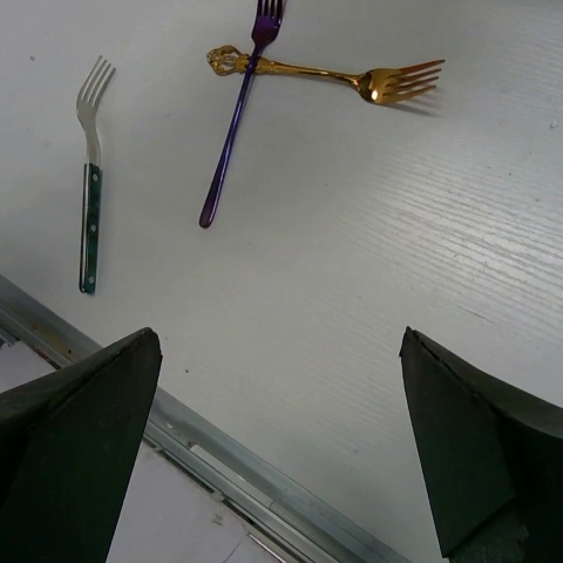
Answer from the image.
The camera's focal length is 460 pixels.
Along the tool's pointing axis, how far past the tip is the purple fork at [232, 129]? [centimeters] 25.0 centimeters.
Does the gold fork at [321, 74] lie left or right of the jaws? Right.
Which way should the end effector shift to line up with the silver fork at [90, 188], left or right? Left.
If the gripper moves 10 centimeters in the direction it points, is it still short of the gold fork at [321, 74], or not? Yep.
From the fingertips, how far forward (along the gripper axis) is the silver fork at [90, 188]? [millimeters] 243 millimeters.
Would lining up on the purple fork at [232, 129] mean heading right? Nope.
